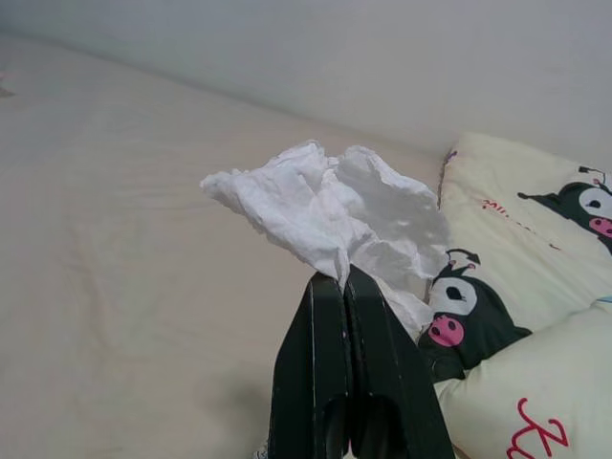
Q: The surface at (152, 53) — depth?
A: 976mm
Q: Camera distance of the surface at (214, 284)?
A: 520mm
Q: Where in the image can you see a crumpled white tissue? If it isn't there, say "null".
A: (334, 215)
